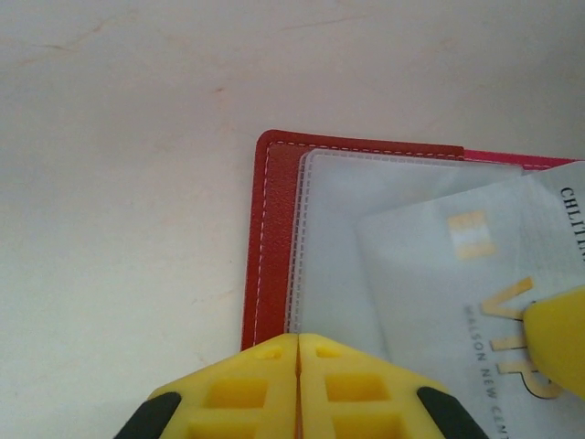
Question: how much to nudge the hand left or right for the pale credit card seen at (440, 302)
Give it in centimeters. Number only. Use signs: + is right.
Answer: 3.5

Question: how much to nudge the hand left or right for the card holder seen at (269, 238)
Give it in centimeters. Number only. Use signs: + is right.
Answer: -0.8

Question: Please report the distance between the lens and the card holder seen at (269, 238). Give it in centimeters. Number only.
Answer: 9.8

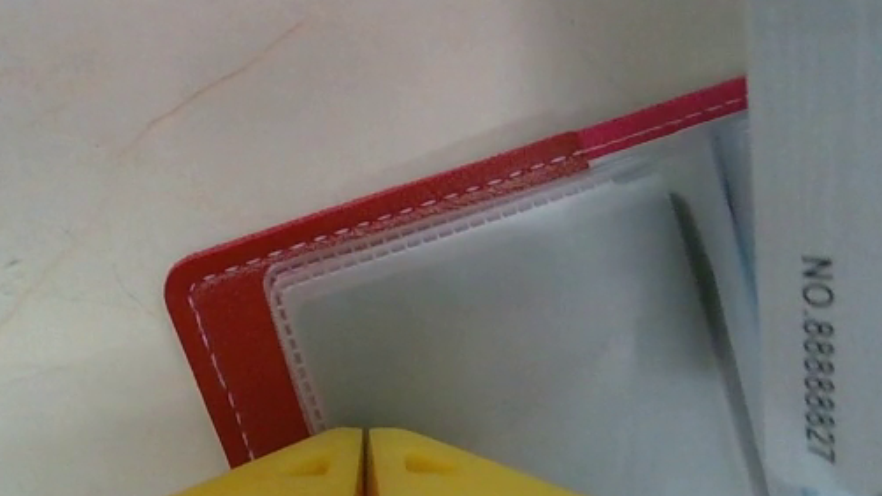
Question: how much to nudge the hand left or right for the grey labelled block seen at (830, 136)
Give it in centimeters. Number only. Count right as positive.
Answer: 4.1

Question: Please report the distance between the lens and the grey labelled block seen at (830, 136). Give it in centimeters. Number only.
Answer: 6.2

